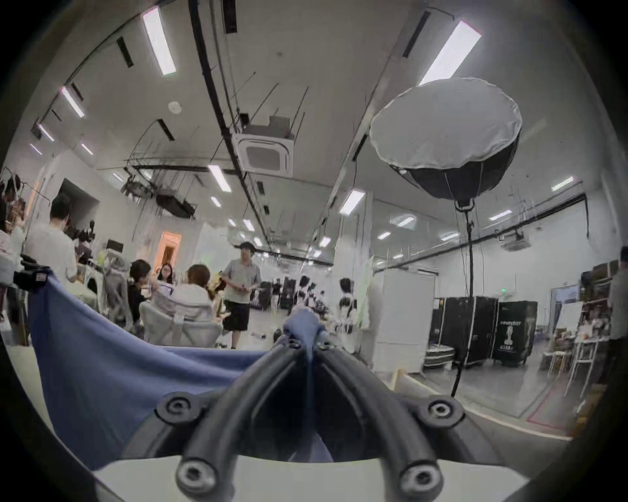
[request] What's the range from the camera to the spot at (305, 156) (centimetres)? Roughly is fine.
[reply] 516 cm
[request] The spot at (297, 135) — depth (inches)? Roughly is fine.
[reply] 173 in
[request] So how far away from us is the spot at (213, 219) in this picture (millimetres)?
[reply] 6964 mm
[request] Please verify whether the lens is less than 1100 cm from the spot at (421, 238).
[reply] Yes
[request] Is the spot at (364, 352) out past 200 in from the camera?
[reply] No
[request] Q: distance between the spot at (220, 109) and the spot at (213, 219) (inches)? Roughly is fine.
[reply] 219 in
